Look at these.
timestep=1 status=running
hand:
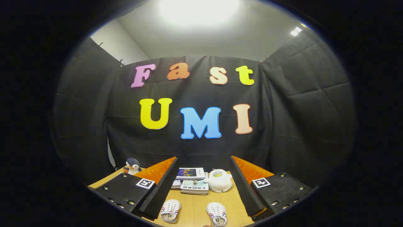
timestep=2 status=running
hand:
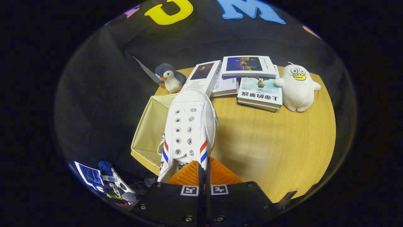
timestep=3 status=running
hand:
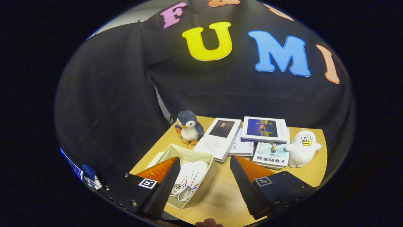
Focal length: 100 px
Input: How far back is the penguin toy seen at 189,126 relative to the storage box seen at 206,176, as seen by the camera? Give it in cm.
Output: 23.5 centimetres
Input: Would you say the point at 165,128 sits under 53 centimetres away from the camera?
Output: No
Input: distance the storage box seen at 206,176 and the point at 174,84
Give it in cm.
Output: 85.4 centimetres
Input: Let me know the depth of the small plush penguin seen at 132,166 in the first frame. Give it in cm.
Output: 50.0 centimetres
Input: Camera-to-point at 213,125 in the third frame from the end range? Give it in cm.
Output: 90.9 centimetres
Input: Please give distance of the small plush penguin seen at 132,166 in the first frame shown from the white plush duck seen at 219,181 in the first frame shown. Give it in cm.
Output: 58.4 centimetres
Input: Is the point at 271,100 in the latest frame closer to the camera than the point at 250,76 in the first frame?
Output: Yes
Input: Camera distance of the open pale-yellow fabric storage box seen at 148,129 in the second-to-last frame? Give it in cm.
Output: 40.6 centimetres
